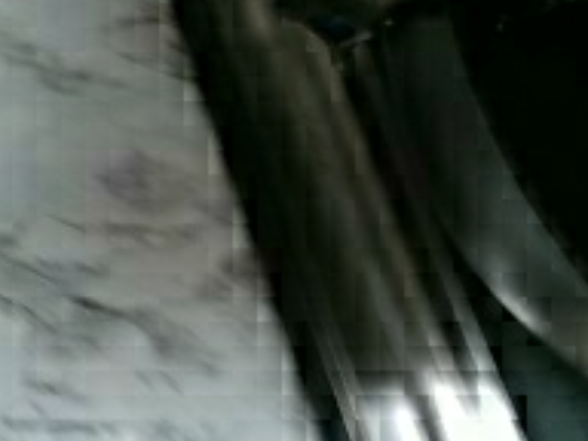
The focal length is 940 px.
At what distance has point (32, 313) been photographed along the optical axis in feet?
0.736

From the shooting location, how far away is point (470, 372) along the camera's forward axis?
8.25 inches

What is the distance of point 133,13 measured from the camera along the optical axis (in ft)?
0.837

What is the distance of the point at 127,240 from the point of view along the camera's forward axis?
23.7cm

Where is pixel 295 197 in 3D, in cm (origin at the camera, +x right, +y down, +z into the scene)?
(0.0, -0.5, 21.7)

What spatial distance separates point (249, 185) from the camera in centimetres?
21.9

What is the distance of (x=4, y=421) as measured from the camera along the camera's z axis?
216mm

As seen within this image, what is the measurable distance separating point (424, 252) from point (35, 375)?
0.312ft

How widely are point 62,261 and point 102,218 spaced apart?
0.050ft

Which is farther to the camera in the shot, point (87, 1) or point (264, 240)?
point (87, 1)

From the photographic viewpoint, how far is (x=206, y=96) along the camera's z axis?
0.731 feet

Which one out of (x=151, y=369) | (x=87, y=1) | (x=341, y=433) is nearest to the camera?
(x=341, y=433)

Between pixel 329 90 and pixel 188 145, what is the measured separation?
4.9 centimetres

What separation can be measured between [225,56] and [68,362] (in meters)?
0.082

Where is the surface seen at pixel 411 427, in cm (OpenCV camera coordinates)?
(2.5, 4.5, 20.8)

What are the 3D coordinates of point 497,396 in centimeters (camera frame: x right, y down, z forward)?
(4.4, 3.8, 21.0)

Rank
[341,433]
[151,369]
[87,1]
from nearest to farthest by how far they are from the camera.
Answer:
1. [341,433]
2. [151,369]
3. [87,1]

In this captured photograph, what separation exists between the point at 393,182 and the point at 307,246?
2.4 centimetres

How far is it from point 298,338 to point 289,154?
0.138ft

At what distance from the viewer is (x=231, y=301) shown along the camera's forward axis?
0.793 ft

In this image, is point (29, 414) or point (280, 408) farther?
point (280, 408)

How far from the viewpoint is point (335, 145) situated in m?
0.217
